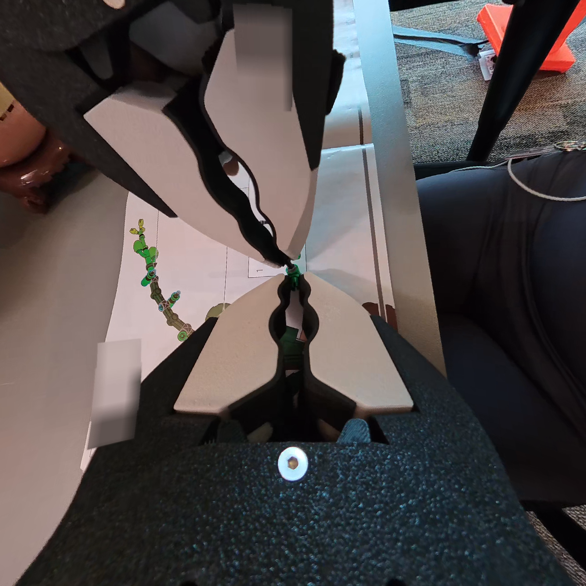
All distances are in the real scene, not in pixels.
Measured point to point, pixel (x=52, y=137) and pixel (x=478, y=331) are 39.8 cm apart.
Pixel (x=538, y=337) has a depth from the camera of 20.2 cm.
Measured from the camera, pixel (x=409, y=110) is 99.6 cm away.
